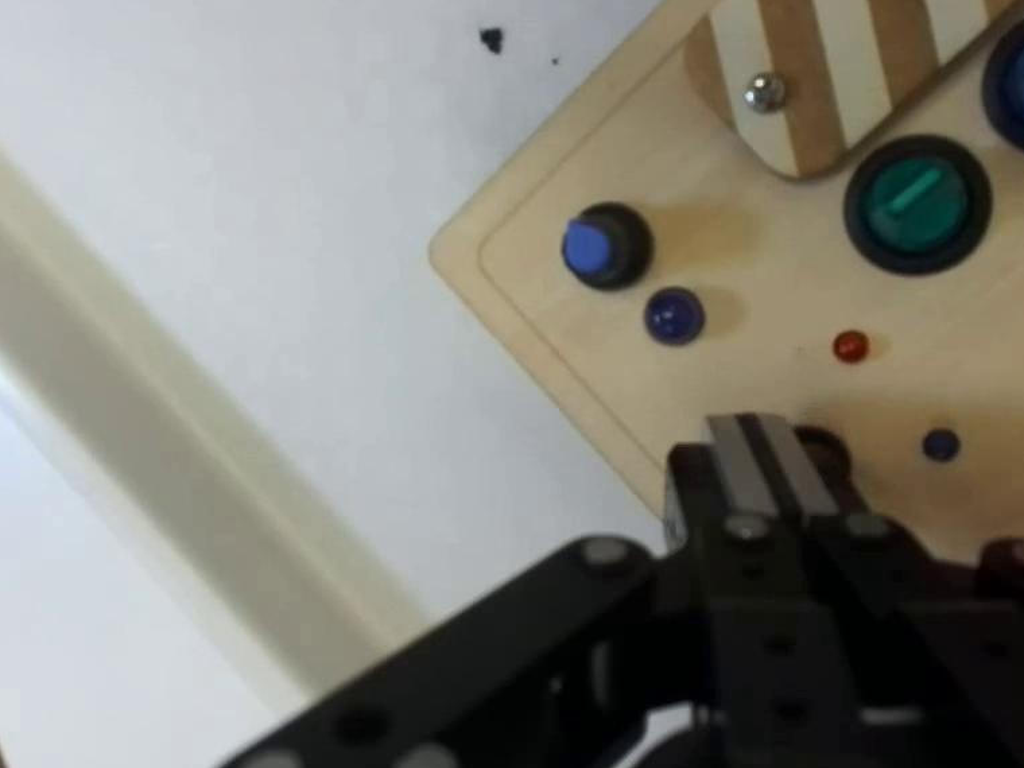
width check, the green knob at (x=920, y=205) vs 3 centimeters: is it wider
Write 1 for yes and 0 for no.
0
Estimate the camera's range to the wooden board at (x=999, y=364). Report lengths in cm.
Roughly 16.4 centimeters.
What depth would a depth sensor at the camera report for the green knob at (x=920, y=205), in cm?
Roughly 15.9 centimeters.
